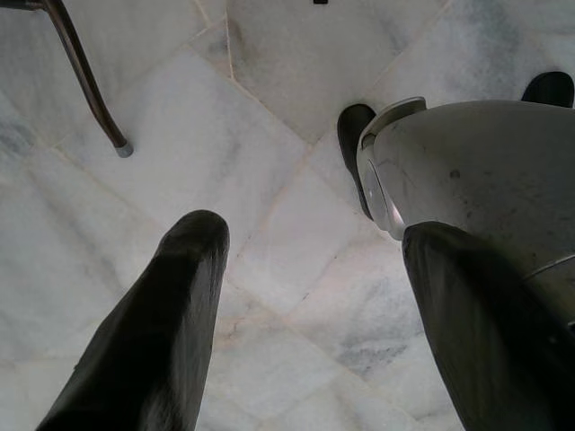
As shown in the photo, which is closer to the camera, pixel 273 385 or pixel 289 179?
pixel 289 179

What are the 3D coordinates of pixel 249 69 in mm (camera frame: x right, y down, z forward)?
(-65, -230, 572)

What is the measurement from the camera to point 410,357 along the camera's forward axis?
0.695 meters

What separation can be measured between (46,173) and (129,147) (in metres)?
0.171

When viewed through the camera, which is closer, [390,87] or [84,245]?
[390,87]

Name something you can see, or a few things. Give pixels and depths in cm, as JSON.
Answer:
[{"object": "floor", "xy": [269, 108], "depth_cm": 58.5}]

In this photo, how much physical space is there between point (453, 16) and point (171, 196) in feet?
1.732

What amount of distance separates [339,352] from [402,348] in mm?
119

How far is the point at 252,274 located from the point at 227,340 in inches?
6.02

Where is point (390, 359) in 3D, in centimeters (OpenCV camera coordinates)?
(19.3, 27.9, 70.0)

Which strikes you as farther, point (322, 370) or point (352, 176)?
point (322, 370)

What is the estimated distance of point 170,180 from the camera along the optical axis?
629mm

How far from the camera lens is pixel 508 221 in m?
0.103

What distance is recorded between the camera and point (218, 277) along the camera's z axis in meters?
0.095

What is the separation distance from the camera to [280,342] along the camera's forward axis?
0.703 m

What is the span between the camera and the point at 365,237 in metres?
0.629

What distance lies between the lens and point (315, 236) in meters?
0.636

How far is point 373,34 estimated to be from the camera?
544 mm
